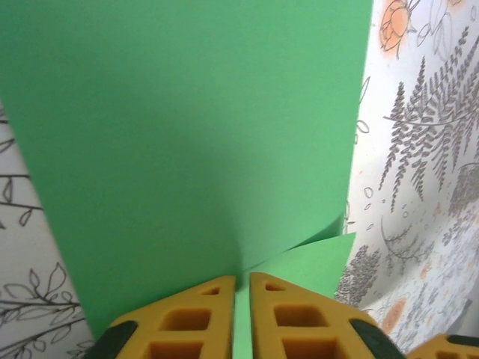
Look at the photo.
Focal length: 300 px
For alignment with the green paper at column 183, row 129, the direction of travel is left.
